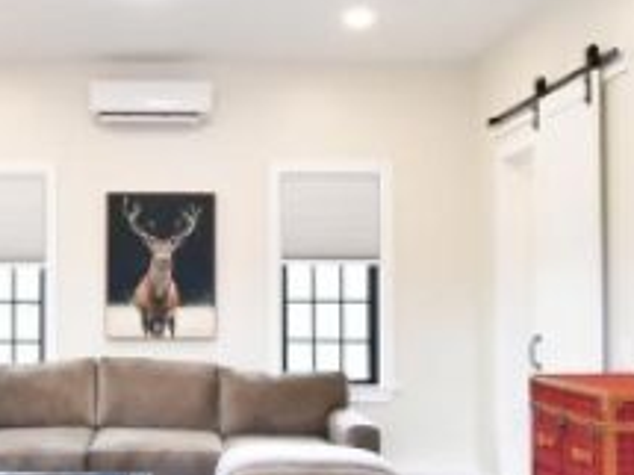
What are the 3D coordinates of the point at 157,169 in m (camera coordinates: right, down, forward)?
(-1.08, -0.46, 6.08)

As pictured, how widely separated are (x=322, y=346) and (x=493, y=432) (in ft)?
3.99

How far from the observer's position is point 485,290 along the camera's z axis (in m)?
6.24

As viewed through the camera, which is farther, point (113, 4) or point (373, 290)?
point (373, 290)

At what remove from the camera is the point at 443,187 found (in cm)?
636

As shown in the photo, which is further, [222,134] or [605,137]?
[222,134]

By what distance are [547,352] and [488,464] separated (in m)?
1.34

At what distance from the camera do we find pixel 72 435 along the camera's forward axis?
5.20 m

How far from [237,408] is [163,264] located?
1.11m

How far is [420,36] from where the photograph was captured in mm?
5771

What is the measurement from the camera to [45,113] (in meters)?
5.97

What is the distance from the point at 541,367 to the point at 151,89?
9.51 ft

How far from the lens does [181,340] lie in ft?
19.8

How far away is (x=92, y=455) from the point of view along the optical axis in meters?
4.87

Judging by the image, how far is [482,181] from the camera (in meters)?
6.30

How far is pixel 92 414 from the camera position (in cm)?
560

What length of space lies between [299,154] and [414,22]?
1.22m

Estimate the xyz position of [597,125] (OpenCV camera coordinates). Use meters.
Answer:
(1.25, -0.50, 4.46)

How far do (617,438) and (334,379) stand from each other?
2628 mm

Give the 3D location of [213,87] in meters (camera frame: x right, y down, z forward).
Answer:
(-0.71, -1.01, 6.15)

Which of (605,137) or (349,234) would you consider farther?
(349,234)
